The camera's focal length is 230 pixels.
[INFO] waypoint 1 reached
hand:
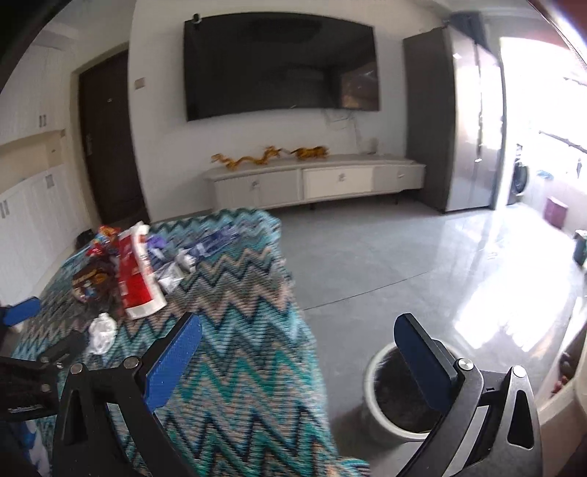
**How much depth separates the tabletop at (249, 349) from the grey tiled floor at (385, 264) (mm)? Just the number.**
888

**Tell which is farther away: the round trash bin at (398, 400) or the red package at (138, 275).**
round trash bin

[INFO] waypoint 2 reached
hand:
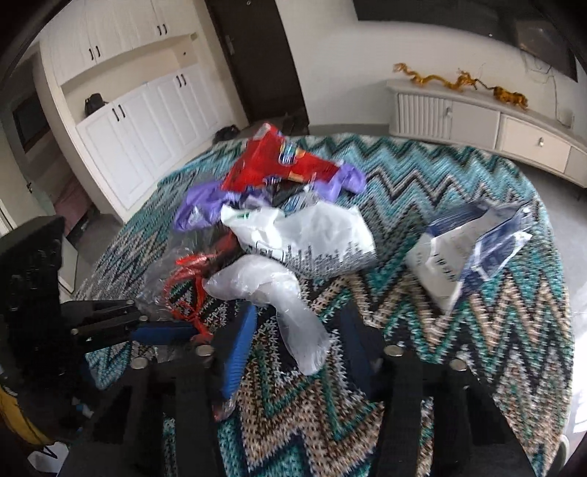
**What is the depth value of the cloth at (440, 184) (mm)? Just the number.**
200

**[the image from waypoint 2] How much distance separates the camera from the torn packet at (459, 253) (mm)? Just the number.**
119

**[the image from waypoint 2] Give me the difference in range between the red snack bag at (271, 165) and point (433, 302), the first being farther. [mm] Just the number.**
50

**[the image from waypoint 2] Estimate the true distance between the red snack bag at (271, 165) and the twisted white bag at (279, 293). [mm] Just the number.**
108

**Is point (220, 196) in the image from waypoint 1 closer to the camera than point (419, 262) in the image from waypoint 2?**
no

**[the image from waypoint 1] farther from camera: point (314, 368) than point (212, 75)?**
no

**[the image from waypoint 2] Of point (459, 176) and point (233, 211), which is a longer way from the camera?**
point (459, 176)

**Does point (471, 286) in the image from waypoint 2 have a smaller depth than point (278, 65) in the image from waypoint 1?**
yes

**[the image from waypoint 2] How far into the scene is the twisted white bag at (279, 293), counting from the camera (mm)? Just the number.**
133

